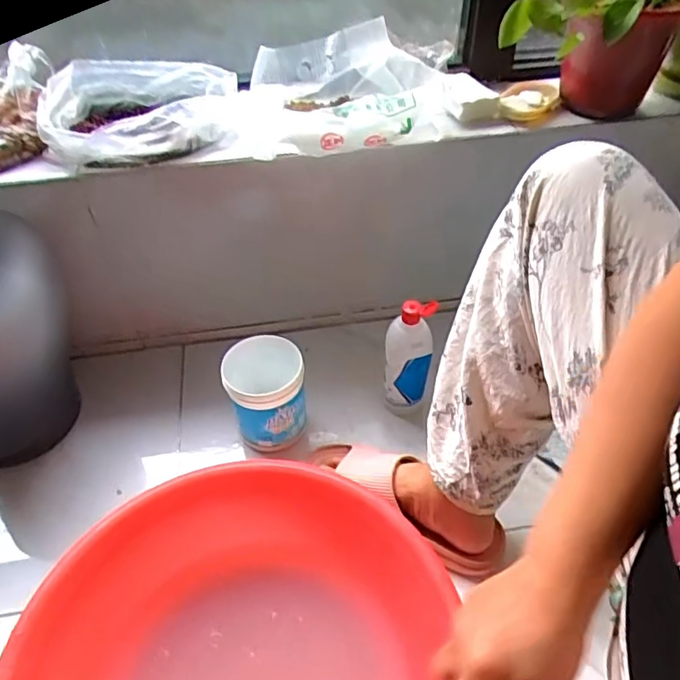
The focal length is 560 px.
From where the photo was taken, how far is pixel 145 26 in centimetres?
96.1

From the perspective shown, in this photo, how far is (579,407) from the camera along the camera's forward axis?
0.453 meters

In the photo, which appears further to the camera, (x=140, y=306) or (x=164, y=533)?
(x=140, y=306)

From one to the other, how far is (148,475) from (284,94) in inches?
30.75

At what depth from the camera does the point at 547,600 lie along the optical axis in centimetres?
34.3

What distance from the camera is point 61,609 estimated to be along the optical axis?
1.735 ft

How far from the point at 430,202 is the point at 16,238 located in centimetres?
61.1

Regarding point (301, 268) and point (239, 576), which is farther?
point (301, 268)

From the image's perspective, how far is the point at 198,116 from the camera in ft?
2.435

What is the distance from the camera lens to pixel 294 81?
0.833 meters

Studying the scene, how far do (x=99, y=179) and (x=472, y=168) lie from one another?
516mm

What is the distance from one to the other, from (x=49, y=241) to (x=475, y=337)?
2.043 feet

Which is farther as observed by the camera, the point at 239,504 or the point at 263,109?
the point at 263,109

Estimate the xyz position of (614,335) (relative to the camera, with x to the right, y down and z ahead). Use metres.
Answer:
(0.212, -0.003, 0.431)

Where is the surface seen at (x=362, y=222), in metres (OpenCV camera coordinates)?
(0.036, -0.189, 0.899)

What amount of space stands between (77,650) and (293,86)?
0.751 m

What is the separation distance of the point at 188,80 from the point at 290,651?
75.3cm

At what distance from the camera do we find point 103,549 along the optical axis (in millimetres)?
565

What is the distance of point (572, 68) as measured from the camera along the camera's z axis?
2.410 ft

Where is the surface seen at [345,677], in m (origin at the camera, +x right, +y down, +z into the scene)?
(0.006, 0.355, 0.586)

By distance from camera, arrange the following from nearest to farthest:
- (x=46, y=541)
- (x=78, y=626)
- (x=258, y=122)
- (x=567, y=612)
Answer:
(x=567, y=612) → (x=78, y=626) → (x=258, y=122) → (x=46, y=541)

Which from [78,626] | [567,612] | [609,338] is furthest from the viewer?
[78,626]

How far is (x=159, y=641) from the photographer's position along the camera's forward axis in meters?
0.577
